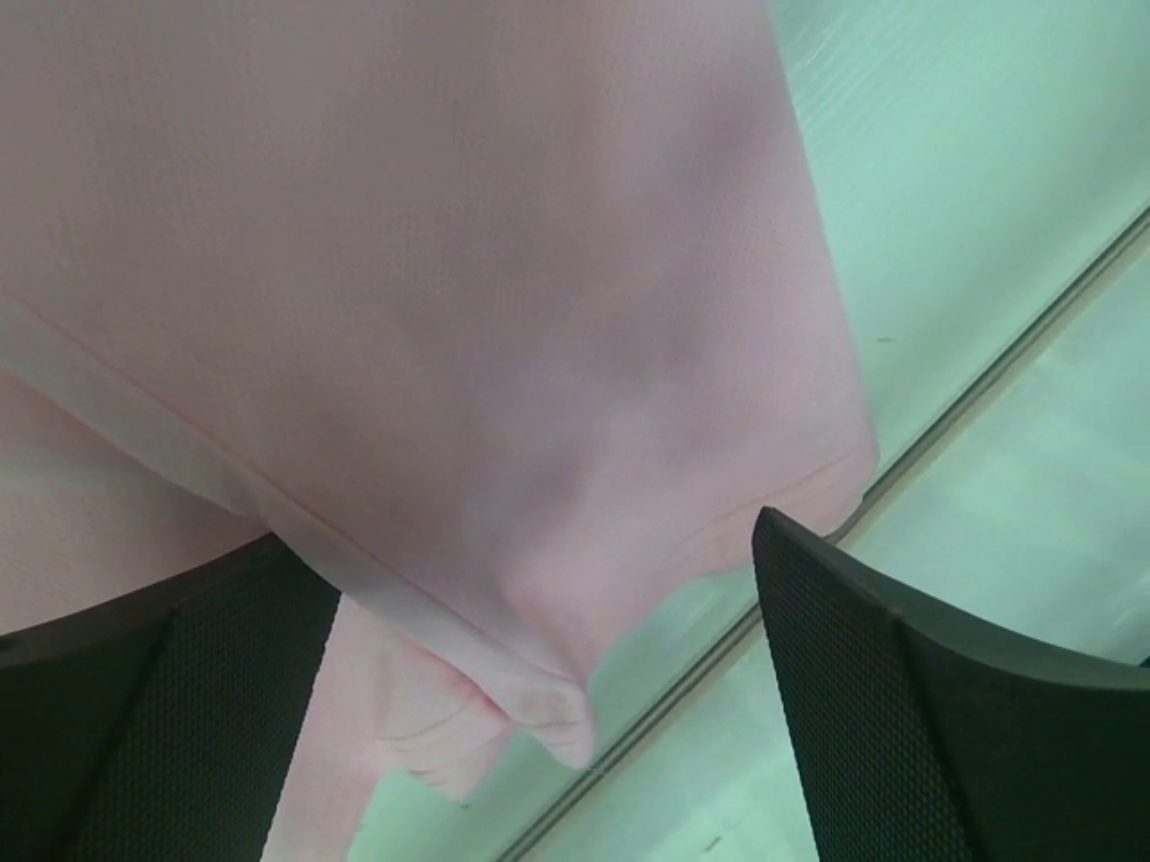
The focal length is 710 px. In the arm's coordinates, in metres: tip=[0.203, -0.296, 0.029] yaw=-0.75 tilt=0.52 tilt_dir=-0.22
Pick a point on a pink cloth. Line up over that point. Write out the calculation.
Pink cloth: at (441, 291)
Where the gripper would land: (522, 481)
Offset right in the image: about -0.012 m
Offset up in the image: about 0.047 m
Image right, in the arm's axes = (cos(yaw), sin(yaw)) = (cos(-0.75), sin(-0.75)) = (0.732, -0.682)
Image up, in the arm's axes = (-sin(yaw), cos(yaw)) = (0.682, 0.732)
Move = offset right * image right + offset up * image up = -0.012 * (0.732, -0.682) + 0.047 * (0.682, 0.732) = (0.023, 0.043) m
New position = tip + move = (0.203, -0.296) + (0.023, 0.043) = (0.226, -0.253) m
Distance to move = sqrt(0.023^2 + 0.043^2) = 0.049 m
Lined up already (within 0.02 m)? 0.049 >= 0.02, so no
